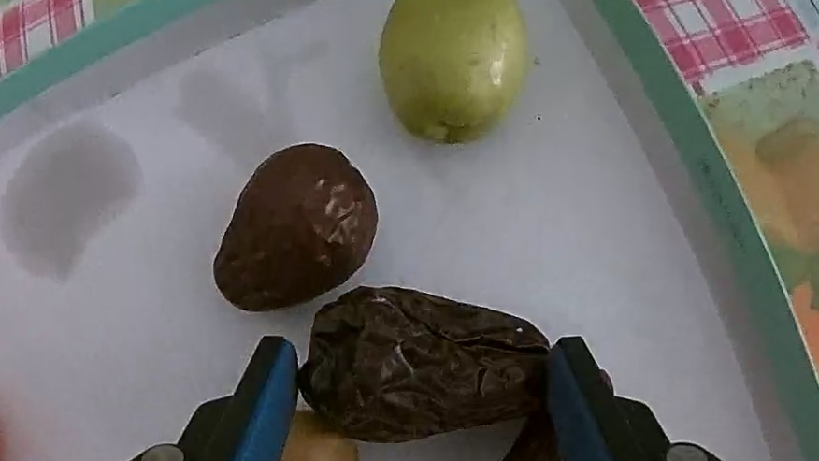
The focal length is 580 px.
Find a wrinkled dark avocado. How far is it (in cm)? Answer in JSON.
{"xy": [302, 229], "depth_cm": 12.9}
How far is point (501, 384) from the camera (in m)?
0.113
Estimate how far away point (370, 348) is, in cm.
11.1
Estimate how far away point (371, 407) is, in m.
0.109
